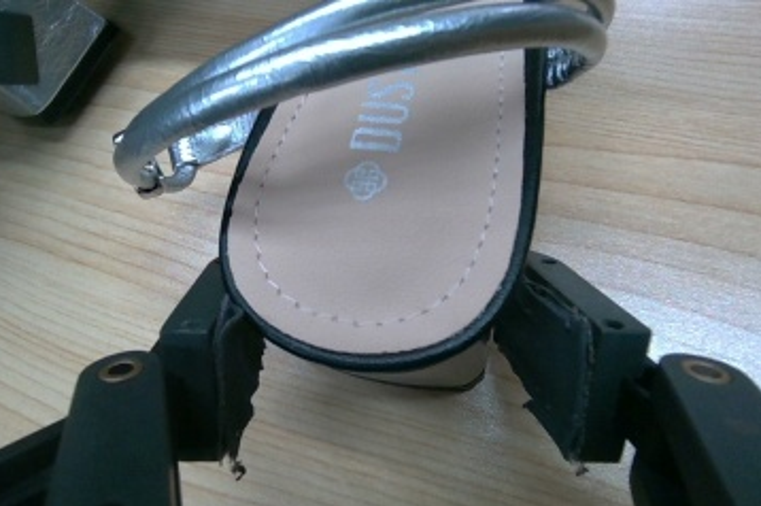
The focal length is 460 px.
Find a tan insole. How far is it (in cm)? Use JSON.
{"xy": [370, 228], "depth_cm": 7.1}
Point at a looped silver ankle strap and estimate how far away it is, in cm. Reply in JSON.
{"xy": [349, 39], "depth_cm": 5.2}
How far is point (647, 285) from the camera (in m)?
0.111
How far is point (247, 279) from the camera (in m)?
0.074
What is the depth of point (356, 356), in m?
0.064
